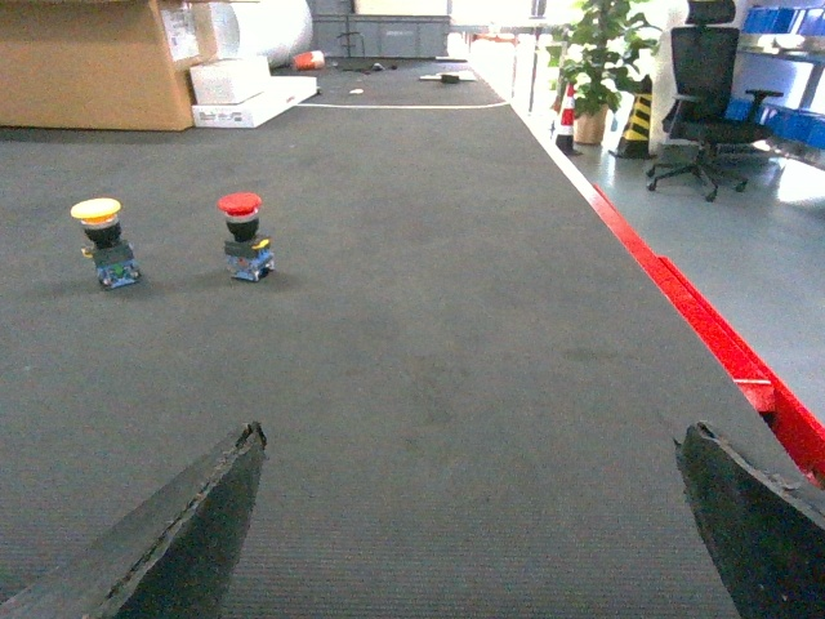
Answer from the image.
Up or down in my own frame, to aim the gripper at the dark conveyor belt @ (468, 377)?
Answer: Down.
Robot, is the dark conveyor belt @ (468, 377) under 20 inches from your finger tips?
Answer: Yes.
